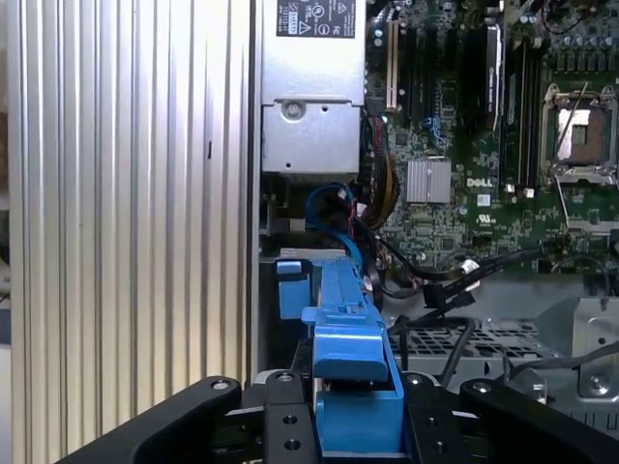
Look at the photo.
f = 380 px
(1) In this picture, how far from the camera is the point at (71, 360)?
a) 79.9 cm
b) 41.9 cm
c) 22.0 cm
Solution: b) 41.9 cm
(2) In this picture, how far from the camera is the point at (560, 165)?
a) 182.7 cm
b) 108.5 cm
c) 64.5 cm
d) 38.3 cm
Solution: d) 38.3 cm
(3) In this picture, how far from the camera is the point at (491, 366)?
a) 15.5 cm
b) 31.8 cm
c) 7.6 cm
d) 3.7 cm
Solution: b) 31.8 cm
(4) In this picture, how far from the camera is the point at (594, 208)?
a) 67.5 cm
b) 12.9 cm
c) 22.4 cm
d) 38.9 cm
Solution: d) 38.9 cm
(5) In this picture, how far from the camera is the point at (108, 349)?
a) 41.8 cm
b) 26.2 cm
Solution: a) 41.8 cm
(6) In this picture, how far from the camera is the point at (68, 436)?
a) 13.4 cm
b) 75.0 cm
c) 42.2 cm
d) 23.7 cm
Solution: c) 42.2 cm
